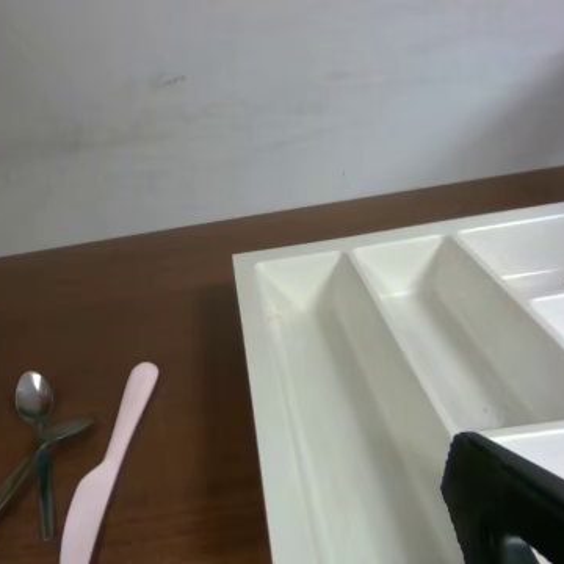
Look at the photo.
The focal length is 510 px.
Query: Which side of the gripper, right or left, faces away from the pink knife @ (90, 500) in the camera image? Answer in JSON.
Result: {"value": "right"}
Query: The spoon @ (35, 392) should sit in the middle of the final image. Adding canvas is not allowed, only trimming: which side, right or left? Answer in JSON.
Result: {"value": "right"}
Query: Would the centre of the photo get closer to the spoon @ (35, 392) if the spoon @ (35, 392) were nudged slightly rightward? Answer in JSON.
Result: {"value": "yes"}
